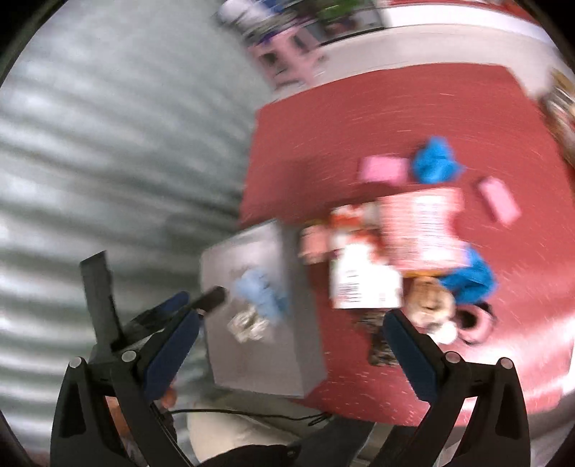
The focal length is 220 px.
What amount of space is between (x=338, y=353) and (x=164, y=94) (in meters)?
1.012

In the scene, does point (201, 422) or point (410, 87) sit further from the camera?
point (201, 422)

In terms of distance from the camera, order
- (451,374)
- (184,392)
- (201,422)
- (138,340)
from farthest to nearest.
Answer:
(184,392), (201,422), (138,340), (451,374)

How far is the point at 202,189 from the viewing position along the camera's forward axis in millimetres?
814

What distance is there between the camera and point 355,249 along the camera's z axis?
29.6cm

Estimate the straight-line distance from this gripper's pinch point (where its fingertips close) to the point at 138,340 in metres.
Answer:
0.132

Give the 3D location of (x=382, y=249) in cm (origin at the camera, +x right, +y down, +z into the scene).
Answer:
(12.2, 0.6, 27.5)

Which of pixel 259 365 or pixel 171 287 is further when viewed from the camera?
pixel 171 287

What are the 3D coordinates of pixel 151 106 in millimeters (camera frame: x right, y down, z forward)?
(-516, -516, 590)

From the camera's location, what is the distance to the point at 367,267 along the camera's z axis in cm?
28.1

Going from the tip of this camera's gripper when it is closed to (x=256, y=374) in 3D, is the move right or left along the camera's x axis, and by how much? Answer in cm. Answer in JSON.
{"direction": "left", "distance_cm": 6.6}

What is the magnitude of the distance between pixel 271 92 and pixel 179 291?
1.305 meters

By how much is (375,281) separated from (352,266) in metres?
0.039

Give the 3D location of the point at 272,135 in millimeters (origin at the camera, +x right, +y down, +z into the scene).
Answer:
(-45, -289, 535)

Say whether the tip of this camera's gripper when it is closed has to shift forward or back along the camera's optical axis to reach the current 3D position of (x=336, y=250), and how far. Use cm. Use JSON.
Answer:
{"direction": "forward", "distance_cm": 19.6}

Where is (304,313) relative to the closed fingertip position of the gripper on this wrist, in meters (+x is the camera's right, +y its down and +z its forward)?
(0.021, 0.067, 0.197)

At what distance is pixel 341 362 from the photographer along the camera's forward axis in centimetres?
33.3

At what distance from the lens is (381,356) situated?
29.8cm

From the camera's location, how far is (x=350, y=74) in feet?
3.593

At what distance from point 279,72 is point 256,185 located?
4.258 feet

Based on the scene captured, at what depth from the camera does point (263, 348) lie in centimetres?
41.2

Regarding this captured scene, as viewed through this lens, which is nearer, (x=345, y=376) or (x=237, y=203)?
(x=345, y=376)

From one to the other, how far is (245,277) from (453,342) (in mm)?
390

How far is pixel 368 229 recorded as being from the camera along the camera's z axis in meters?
0.291

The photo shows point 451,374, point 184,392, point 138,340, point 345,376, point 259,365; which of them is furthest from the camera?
point 184,392

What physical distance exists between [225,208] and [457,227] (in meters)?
0.844

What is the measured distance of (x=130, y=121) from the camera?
0.533 m
